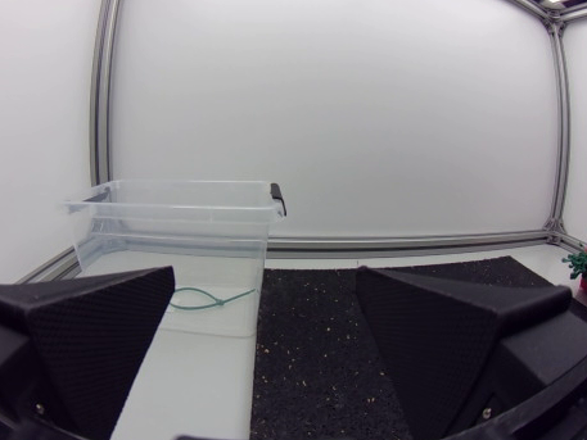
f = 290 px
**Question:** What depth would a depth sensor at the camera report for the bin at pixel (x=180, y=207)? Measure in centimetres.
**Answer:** 27.6 centimetres

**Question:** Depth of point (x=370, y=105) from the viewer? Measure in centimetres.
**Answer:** 57.9 centimetres

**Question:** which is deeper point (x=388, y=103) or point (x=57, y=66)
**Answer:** point (x=388, y=103)

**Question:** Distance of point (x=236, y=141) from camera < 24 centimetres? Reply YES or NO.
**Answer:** NO

